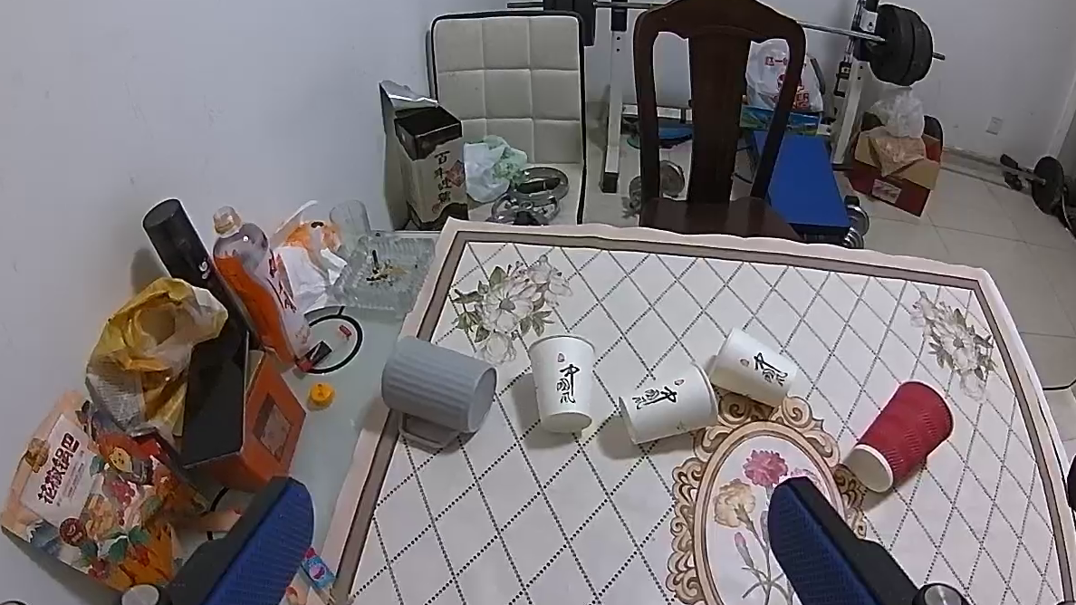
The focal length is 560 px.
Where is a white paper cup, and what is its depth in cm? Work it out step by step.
Pixel: (560, 360)
Edges: (562, 335), (562, 431)
Span in pixels = 431 − 335 = 96 px
Actual span ≈ 10.1 cm
Depth = focal length × actual span ÷ span in pixels = 560 × 10.1 ÷ 96 = 58.9 cm
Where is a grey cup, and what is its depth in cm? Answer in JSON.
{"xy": [444, 392], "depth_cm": 55.0}
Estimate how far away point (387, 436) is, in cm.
59.7
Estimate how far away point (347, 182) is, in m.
1.036
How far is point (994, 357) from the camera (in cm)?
60.1
